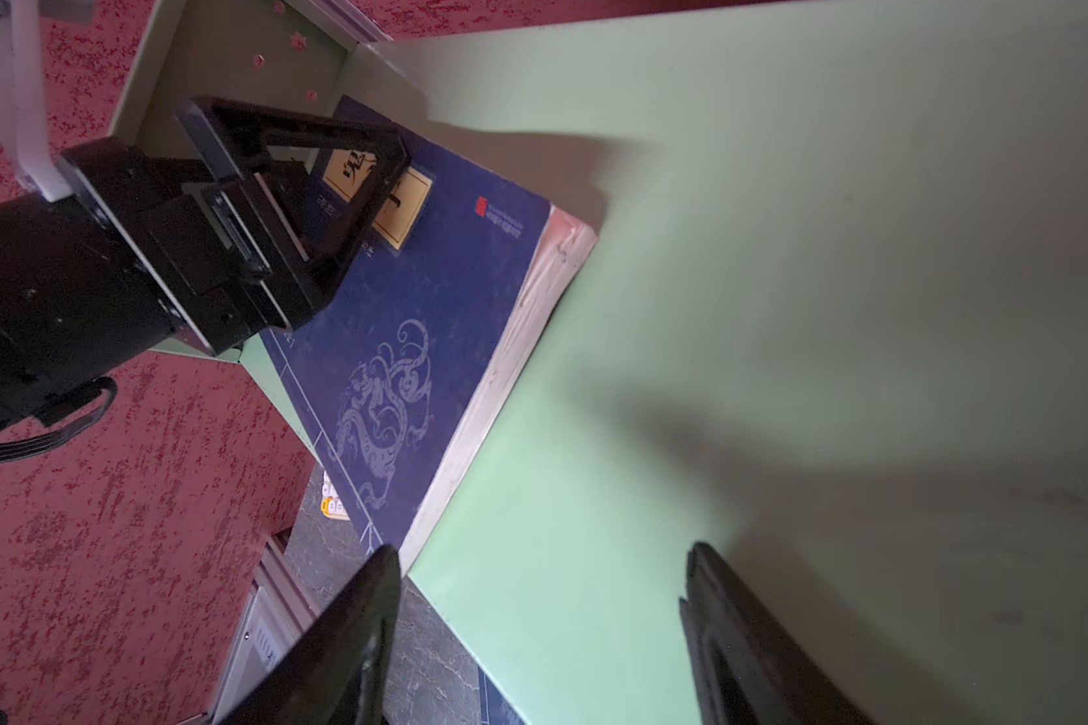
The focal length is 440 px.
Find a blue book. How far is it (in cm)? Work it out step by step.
Position in the image: (401, 368)
Edges: (326, 470), (495, 175)
Apparent span = √((495 - 326)² + (470 - 175)²) = 340 px
Real span ≈ 12.9 cm
Depth = focal length × real span / apparent span = 440 × 12.9 / 340 = 16.7 cm
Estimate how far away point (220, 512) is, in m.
0.649
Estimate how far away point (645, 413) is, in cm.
12.1
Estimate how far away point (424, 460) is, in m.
0.146
